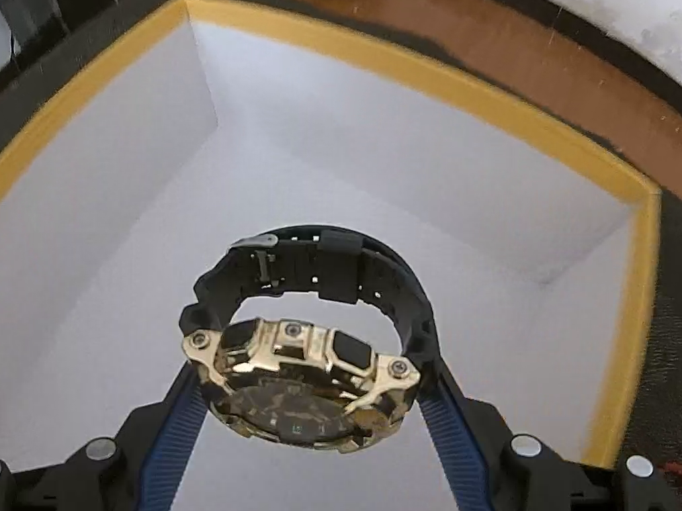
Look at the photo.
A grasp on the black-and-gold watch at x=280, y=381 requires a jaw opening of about 6.8 cm.
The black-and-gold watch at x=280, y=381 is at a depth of 8.8 cm.
